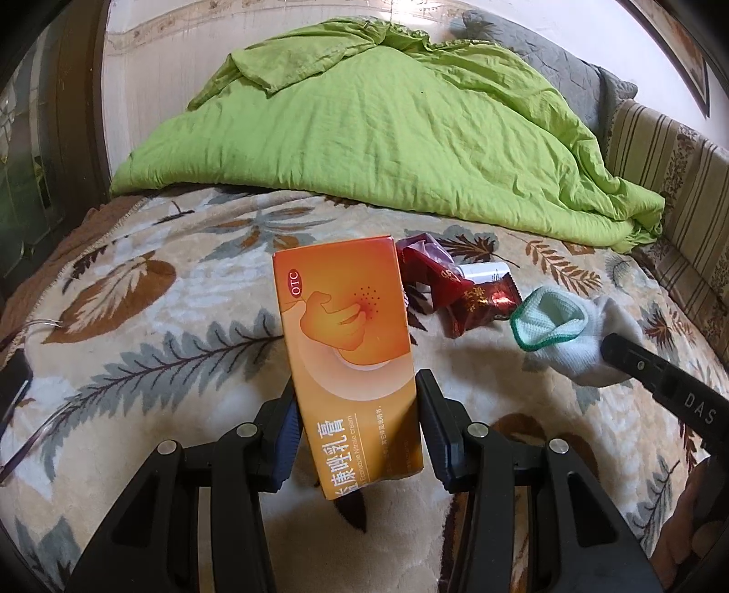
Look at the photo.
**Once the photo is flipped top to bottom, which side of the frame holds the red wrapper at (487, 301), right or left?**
Right

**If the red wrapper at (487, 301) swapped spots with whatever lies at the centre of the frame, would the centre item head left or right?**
Right

